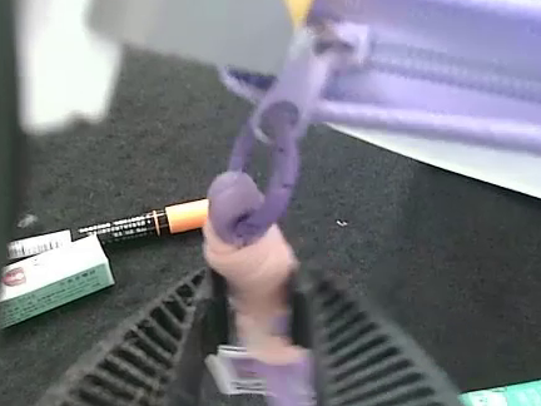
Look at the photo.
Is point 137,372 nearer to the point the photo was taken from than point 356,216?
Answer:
yes
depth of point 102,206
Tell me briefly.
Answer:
Around 0.267 m.
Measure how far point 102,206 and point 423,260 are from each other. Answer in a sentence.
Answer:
My estimate is 0.150 m.
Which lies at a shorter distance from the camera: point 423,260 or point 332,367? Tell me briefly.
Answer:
Point 332,367, it seems.
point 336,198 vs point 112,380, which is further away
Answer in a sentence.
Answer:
Point 336,198 lies farther out.
